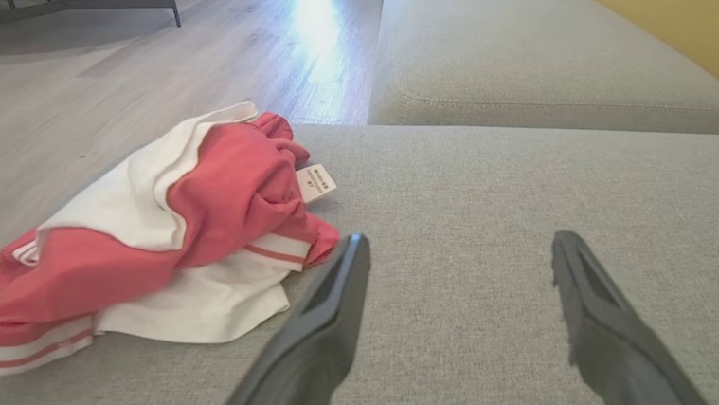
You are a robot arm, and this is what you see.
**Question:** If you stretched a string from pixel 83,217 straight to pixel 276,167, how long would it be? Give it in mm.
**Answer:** 96

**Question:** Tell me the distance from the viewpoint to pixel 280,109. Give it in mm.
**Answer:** 1429

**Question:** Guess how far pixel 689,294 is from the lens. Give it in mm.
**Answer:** 232

